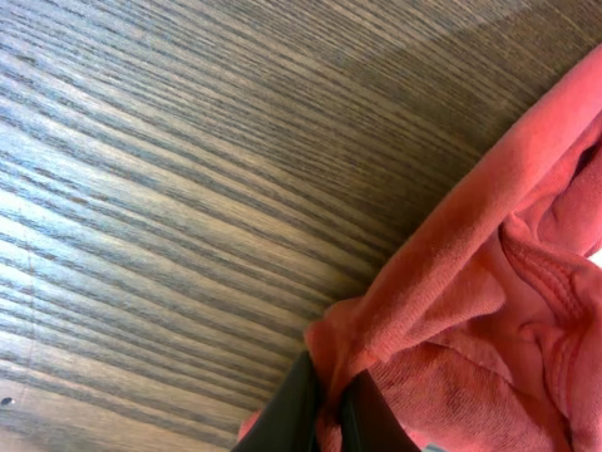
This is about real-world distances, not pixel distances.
The spot at pixel (19, 388) lies at a distance from the spot at pixel (320, 402) of about 12.3 centimeters.
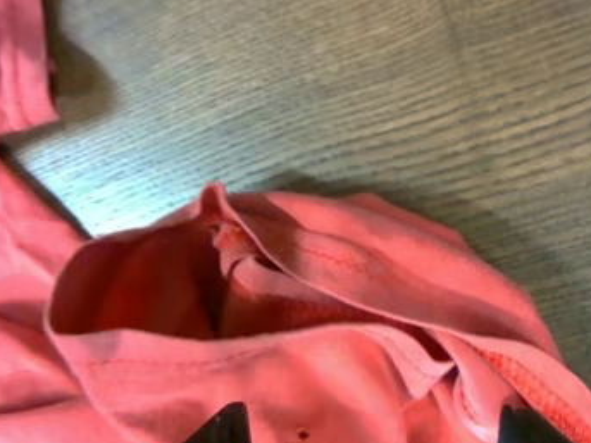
The spot at pixel (167, 59) lies at a distance from the spot at pixel (217, 200) of about 6.2 centimeters.
